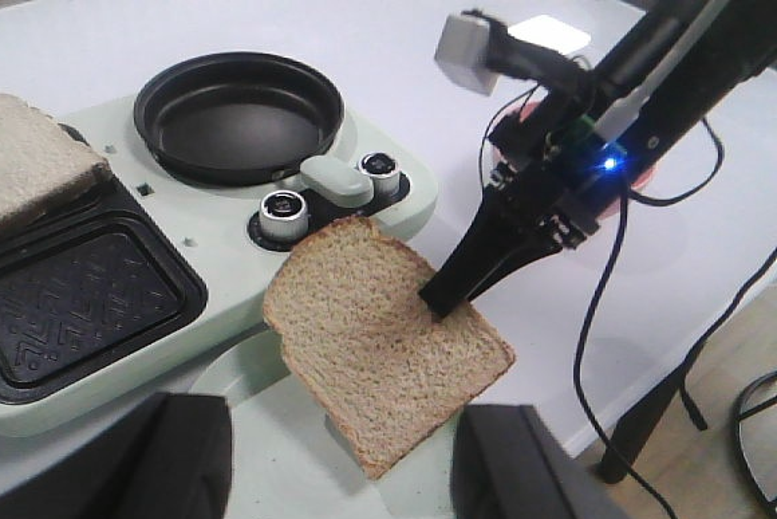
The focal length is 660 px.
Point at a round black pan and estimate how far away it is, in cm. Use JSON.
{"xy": [224, 120], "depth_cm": 55.7}
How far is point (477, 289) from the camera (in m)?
0.365
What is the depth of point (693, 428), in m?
1.354
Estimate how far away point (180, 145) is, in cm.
52.8
